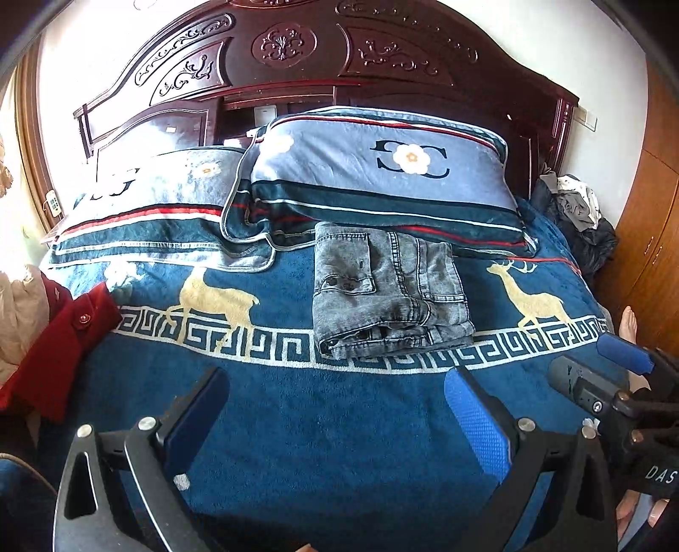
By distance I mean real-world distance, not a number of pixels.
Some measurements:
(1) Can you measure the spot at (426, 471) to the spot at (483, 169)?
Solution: about 62.0 centimetres
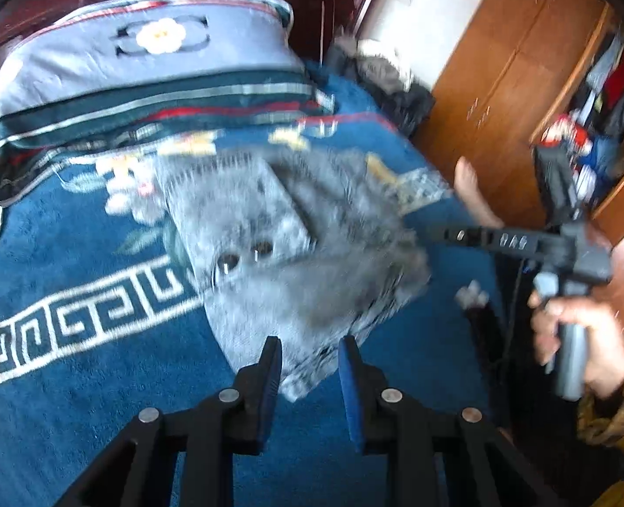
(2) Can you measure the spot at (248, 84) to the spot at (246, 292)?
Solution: about 39.0 centimetres
